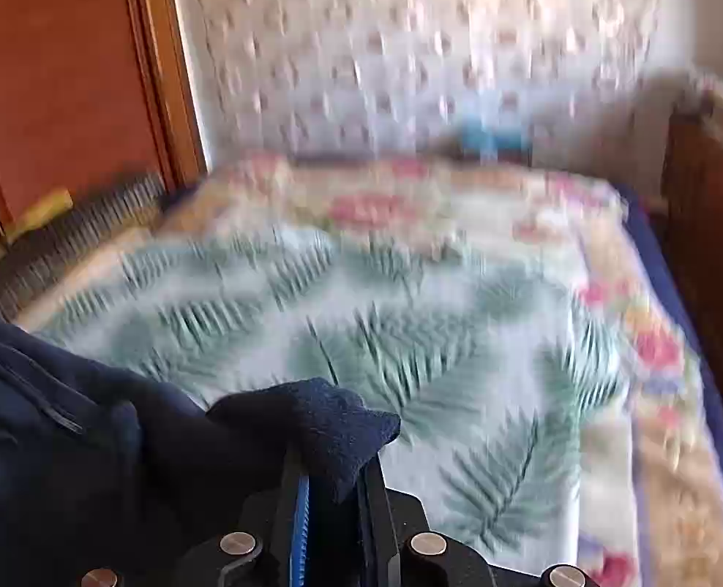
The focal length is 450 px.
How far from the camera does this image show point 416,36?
179.4 centimetres

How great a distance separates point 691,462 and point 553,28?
1.813m

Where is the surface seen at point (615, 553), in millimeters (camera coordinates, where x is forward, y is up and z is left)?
(382, -273, -285)

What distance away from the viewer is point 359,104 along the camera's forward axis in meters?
2.036

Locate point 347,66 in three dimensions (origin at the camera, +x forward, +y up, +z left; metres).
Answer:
(1.941, 1.065, 0.052)

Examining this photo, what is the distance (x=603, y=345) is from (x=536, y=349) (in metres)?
0.155

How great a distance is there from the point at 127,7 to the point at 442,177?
1142 millimetres

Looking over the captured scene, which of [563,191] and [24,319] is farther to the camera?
[563,191]

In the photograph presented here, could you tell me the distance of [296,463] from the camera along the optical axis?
10.1 cm

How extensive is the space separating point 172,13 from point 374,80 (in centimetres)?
110.8

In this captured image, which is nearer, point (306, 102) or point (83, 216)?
point (83, 216)

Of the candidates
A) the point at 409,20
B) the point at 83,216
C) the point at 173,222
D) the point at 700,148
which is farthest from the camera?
the point at 409,20

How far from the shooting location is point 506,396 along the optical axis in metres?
0.314

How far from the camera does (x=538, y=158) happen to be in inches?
75.49

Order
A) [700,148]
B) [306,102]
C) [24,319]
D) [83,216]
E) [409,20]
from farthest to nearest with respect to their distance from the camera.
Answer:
1. [306,102]
2. [409,20]
3. [700,148]
4. [83,216]
5. [24,319]

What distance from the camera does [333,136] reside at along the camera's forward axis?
2.153 m

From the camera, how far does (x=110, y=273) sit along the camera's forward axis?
478 mm

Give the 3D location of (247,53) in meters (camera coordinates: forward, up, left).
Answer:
(1.999, 1.210, 0.539)

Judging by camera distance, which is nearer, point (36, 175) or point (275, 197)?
point (36, 175)

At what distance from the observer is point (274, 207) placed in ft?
4.122

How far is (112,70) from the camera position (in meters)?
1.093

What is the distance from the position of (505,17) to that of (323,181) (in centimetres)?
115.2

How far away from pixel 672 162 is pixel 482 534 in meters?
2.097
